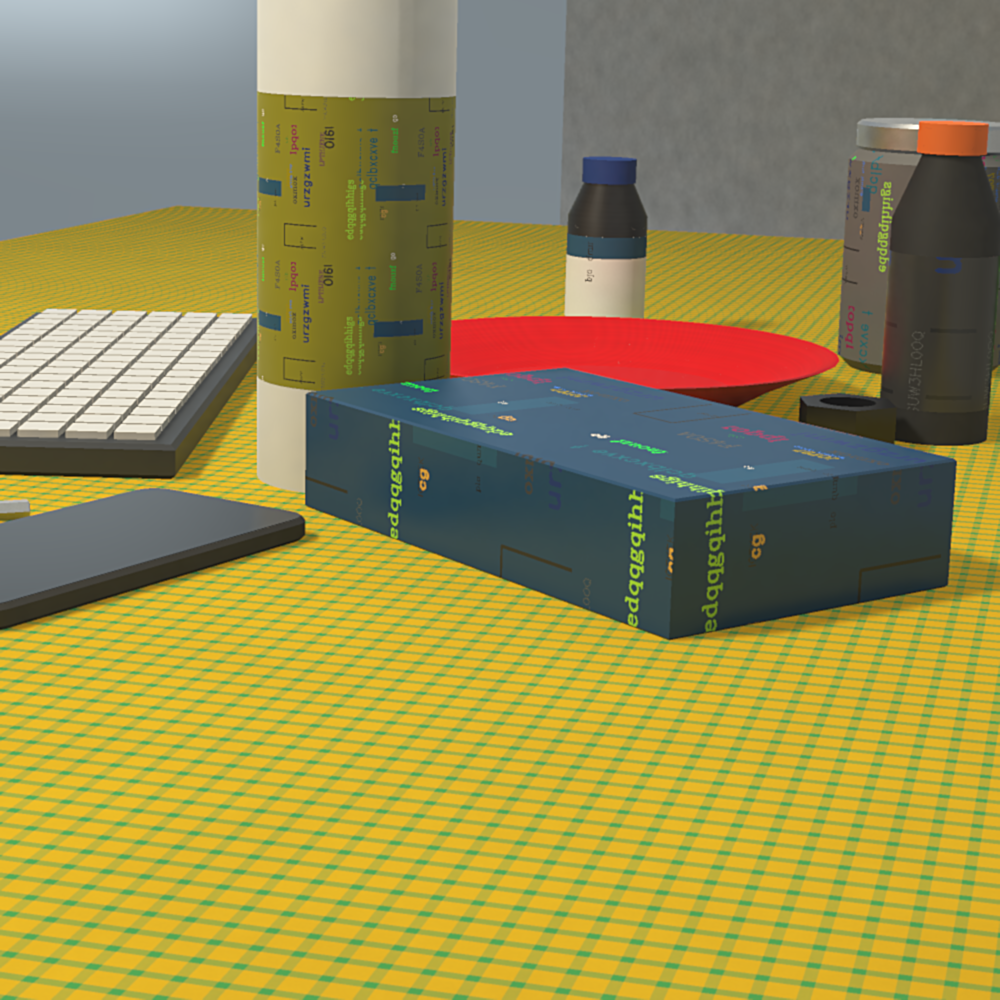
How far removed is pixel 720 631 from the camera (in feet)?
2.216

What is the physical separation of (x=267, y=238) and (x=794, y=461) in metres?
0.240

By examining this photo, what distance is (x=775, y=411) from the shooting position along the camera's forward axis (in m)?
1.047

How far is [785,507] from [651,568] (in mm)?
49

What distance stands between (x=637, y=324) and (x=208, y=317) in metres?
0.229

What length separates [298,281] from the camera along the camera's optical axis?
83.3cm

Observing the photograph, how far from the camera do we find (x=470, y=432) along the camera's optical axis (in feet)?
2.452

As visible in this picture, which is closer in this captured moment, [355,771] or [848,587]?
[355,771]

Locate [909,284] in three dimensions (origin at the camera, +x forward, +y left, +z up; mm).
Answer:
(966, -179, 94)

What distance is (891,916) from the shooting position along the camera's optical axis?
0.466 meters

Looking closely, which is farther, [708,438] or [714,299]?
[714,299]

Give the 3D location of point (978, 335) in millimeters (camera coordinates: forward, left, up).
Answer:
(967, -209, 72)

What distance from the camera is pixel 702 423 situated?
77.4 cm

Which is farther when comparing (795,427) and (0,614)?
(795,427)

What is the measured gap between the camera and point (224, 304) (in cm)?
136.1

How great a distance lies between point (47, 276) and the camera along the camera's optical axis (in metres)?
1.473

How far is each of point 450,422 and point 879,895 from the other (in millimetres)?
324
